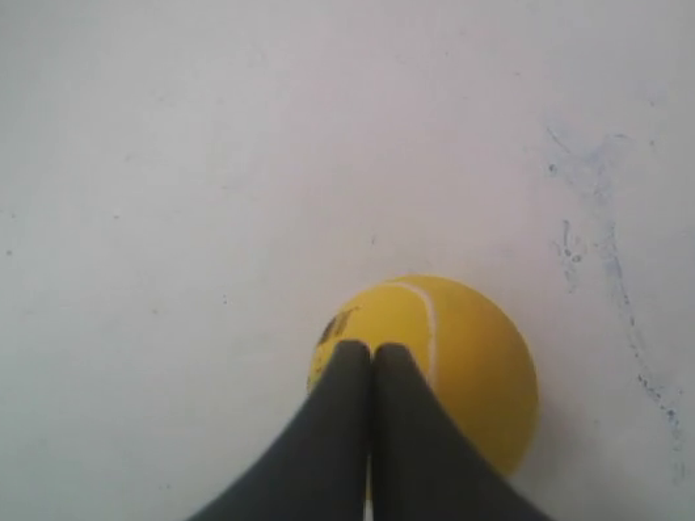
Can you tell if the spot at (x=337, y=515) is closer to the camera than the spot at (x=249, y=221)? yes
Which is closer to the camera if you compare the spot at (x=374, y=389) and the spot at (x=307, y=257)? the spot at (x=374, y=389)
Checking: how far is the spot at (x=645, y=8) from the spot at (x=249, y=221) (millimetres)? 145 millimeters
